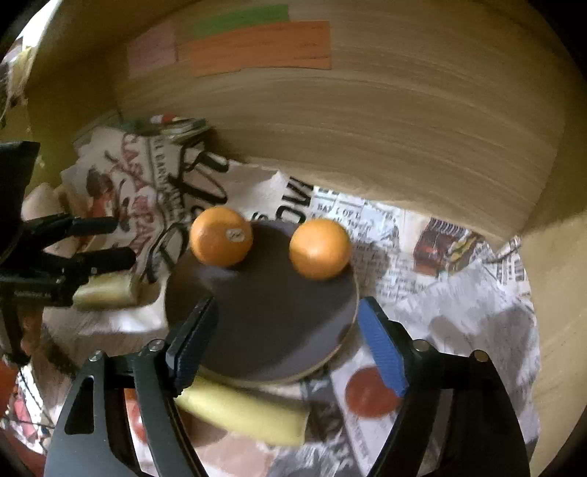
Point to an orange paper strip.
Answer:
[260,48]

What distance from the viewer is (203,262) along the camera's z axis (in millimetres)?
225

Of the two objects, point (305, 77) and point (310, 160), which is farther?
point (310, 160)

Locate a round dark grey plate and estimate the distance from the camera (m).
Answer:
(271,323), 0.201 m

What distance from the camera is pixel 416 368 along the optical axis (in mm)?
59

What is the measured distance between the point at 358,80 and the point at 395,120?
61mm

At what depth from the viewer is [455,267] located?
25.2 cm

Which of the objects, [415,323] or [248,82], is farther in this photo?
[248,82]

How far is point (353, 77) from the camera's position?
0.194 metres

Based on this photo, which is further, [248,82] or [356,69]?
[248,82]

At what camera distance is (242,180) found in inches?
11.18

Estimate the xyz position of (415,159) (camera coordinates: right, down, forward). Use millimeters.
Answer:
(154, -101, 229)

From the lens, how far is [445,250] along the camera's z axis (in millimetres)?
264

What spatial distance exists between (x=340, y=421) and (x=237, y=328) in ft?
0.410

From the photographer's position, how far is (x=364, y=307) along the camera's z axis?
108mm

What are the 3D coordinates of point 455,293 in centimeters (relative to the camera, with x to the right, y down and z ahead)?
(21.0, 6.3, 22.2)

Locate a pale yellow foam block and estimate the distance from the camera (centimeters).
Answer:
(104, 291), 19.7 centimeters

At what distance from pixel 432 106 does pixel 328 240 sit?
193 millimetres

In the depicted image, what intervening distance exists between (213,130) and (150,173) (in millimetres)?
124

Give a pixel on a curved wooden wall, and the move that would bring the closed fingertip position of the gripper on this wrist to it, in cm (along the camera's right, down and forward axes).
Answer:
(367, 128), offset (9.3, -17.2, 10.3)

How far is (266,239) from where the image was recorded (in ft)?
0.887
